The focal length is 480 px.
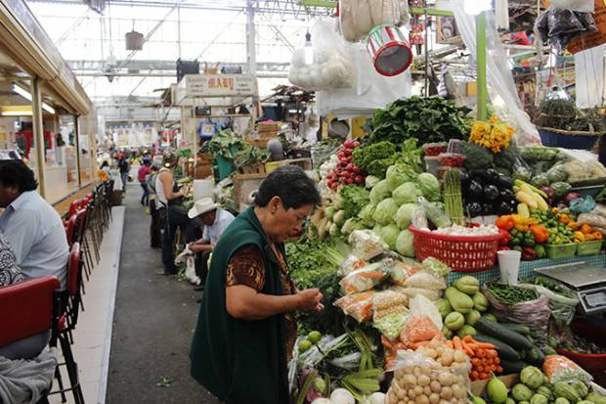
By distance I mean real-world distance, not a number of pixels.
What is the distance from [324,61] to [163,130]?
93.6 ft

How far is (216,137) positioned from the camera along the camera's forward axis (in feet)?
23.2

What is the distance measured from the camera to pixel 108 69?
1819 centimetres

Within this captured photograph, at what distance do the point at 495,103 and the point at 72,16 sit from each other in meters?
17.2

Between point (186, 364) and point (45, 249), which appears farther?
point (186, 364)

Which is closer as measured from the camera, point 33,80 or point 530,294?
point 530,294

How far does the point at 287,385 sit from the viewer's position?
7.07 feet

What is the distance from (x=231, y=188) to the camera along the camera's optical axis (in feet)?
22.4

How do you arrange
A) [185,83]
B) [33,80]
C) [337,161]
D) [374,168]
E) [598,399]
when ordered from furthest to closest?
[185,83], [33,80], [337,161], [374,168], [598,399]

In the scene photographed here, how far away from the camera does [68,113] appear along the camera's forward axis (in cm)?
1338

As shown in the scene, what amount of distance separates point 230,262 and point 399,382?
39.3 inches

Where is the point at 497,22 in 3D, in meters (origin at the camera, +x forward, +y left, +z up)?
(4.60, -1.87, 1.72)

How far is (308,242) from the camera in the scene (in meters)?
5.00

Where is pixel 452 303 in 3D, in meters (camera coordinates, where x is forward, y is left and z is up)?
(2.84, -0.89, -0.60)

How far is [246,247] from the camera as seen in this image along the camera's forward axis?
1891 mm

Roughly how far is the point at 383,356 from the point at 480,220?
4.02 feet

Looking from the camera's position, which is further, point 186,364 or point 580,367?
point 186,364

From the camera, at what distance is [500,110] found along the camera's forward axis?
14.8 ft

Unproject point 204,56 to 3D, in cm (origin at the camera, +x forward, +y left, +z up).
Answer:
(1995, 411, 609)

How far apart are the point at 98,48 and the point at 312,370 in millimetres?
20218

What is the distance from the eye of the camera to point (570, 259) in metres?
3.29

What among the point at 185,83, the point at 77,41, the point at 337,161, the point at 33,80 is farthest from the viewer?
the point at 77,41

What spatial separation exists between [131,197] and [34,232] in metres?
17.8
